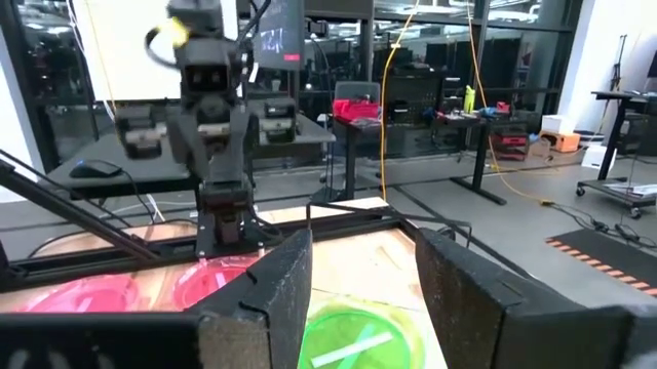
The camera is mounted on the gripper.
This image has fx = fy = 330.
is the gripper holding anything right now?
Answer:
no, nothing between its fingers
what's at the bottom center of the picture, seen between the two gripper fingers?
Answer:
it's a bright green round plate or dish with a pale strip on it.
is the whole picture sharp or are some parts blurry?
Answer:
some parts are blurry, like the upper part of the robot arm on the left.
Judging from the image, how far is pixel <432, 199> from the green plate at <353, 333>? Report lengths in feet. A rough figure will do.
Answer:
Just about 9 feet.
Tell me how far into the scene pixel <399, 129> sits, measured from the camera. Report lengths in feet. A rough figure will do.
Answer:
8 feet, roughly.
